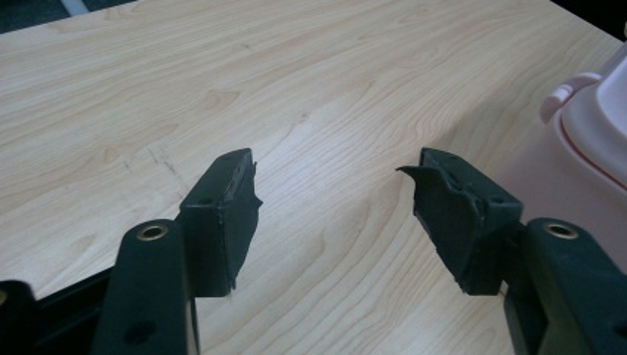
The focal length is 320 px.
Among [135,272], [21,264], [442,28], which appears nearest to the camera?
[135,272]

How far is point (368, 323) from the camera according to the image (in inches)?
8.63

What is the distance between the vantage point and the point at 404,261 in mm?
247

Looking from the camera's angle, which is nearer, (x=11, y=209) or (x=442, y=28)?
(x=11, y=209)

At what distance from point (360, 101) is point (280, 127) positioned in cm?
9.3

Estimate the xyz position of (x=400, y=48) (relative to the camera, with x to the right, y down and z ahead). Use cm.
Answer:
(10.6, -15.9, 39.2)

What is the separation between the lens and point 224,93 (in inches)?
12.14

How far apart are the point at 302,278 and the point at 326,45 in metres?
0.269

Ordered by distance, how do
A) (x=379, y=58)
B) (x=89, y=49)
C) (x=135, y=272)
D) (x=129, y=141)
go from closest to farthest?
(x=135, y=272), (x=129, y=141), (x=89, y=49), (x=379, y=58)

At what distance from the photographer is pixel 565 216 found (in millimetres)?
172

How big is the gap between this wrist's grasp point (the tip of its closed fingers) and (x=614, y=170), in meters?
0.136

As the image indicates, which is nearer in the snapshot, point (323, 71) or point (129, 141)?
point (129, 141)

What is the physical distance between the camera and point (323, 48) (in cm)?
36.9

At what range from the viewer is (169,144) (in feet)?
0.885

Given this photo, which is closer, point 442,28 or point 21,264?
point 21,264

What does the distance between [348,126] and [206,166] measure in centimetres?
13.7

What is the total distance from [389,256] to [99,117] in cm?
26.8

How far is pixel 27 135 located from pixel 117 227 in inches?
4.56

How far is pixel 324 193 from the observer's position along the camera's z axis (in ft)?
0.878

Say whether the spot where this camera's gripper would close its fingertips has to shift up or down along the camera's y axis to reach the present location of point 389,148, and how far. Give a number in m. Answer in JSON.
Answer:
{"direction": "up", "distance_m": 0.023}

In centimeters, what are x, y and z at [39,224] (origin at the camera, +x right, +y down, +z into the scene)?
(-18.9, 3.2, 21.9)

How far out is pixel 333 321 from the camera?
216mm

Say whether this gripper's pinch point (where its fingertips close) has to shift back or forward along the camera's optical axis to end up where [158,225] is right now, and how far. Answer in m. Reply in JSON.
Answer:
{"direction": "back", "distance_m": 0.034}

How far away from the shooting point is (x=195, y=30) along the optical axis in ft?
1.152

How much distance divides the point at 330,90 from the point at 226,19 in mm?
154

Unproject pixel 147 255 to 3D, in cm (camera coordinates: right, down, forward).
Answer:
(-3.4, 1.6, 6.5)

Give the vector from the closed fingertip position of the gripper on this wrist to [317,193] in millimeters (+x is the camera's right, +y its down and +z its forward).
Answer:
(-2, 17, 159)
